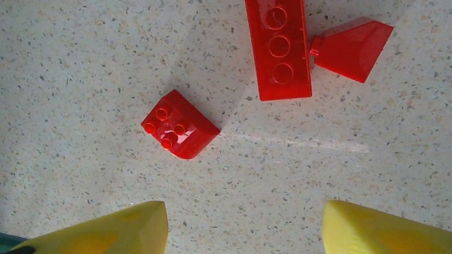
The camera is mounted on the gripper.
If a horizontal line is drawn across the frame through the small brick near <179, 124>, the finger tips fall below it.
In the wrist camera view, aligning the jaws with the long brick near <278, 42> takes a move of 2.0 centimeters right and 3.1 centimeters up.
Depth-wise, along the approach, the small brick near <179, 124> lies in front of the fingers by 10.7 centimeters.
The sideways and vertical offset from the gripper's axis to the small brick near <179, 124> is 4.3 centimeters left and 2.8 centimeters down.
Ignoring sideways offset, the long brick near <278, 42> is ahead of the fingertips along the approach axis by 9.9 centimeters.
